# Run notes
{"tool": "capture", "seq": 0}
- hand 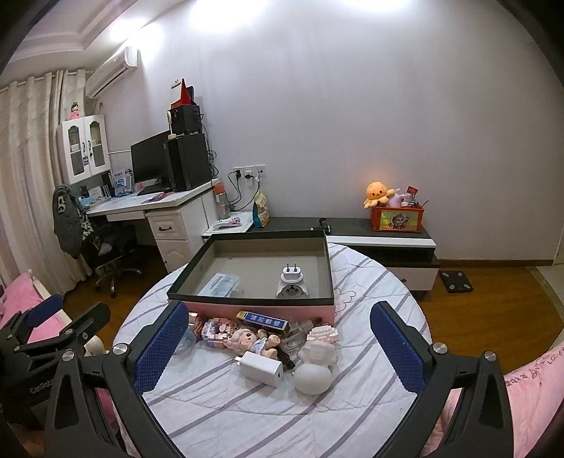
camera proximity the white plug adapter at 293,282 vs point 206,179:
The white plug adapter at 293,282
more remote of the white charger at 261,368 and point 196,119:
Point 196,119
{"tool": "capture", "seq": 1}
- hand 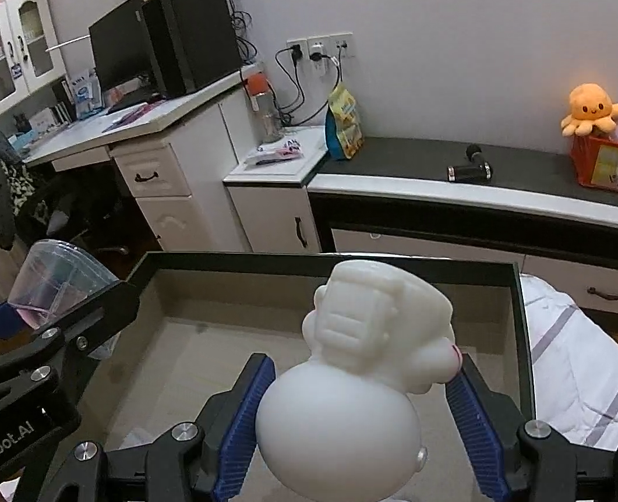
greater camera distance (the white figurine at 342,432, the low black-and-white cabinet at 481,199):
The low black-and-white cabinet
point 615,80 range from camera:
0.702 m
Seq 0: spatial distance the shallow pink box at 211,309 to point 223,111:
1.480 m
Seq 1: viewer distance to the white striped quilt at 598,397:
0.153 m
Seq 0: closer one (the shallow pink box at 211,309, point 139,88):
The shallow pink box at 211,309
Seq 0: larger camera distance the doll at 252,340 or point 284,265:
Point 284,265
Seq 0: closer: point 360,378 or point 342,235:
Point 360,378
